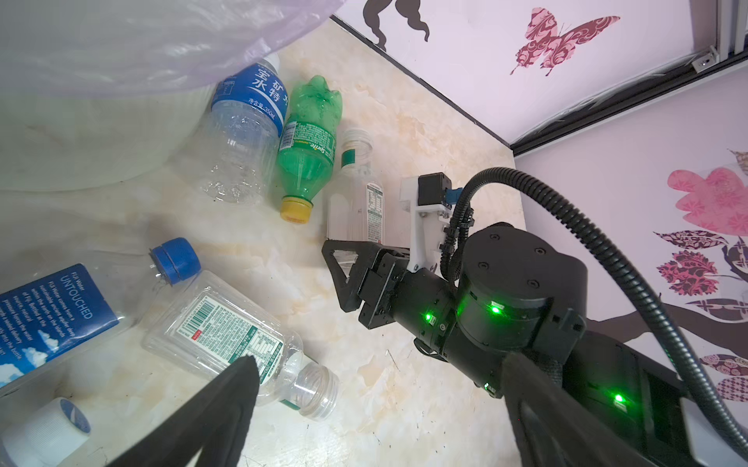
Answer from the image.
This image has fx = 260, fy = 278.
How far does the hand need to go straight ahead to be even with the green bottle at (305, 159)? Approx. 21.0 cm
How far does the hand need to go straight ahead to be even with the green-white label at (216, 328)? Approx. 7.4 cm
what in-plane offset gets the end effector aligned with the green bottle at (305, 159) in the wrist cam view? 7.3 cm left / 2.1 cm up
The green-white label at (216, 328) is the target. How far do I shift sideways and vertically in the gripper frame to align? 11.3 cm left / 5.8 cm down
